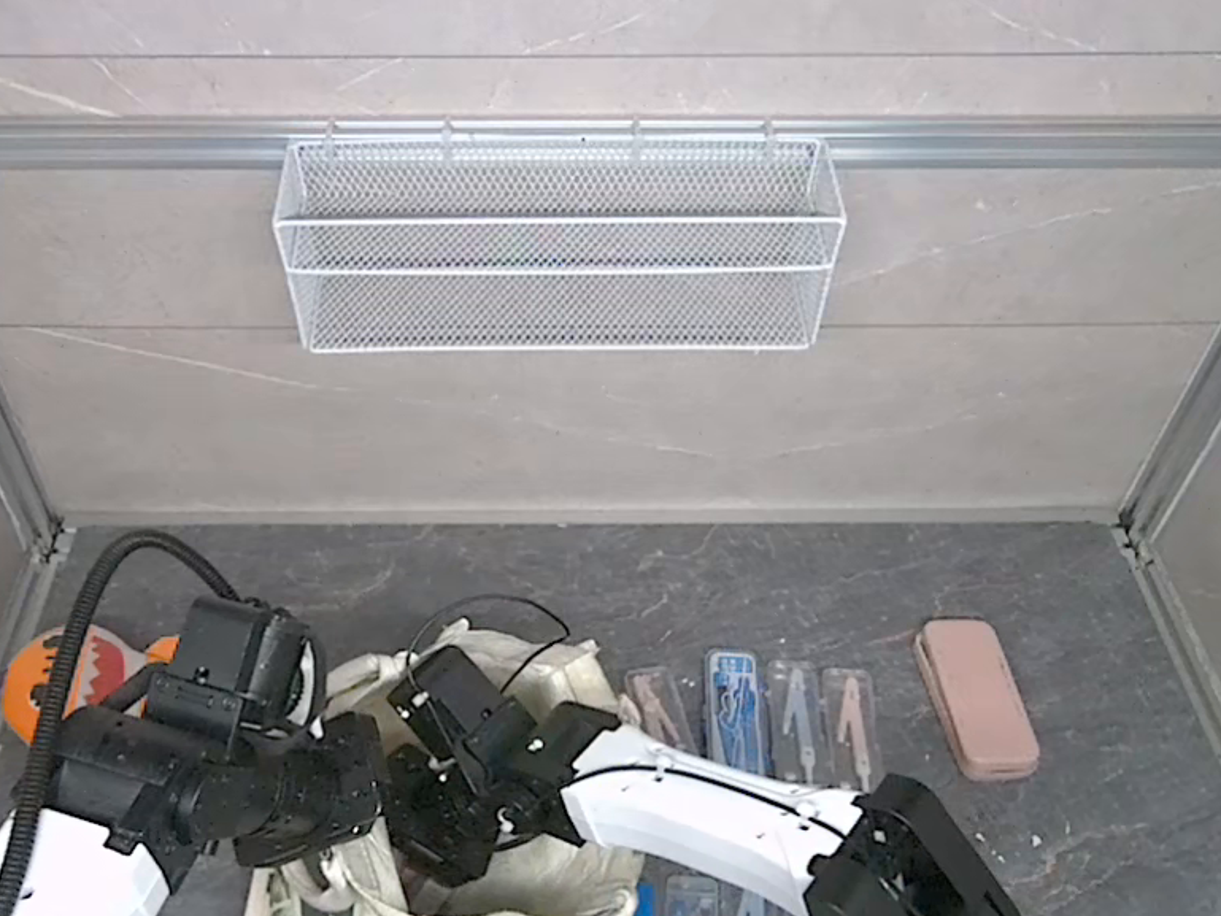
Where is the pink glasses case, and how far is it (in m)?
(991, 729), 1.044 m
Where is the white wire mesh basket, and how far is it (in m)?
(362, 272), 1.008 m
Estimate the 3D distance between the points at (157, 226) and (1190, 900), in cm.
104.4
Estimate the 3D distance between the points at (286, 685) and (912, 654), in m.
0.71
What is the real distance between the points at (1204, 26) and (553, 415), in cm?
62.0
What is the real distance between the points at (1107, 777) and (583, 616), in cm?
49.9
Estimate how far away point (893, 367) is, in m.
1.11
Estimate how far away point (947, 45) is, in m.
0.89
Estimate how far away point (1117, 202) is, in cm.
99.7
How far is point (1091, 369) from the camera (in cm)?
112.2
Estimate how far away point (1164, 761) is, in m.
1.05
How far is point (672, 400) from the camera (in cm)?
115.8
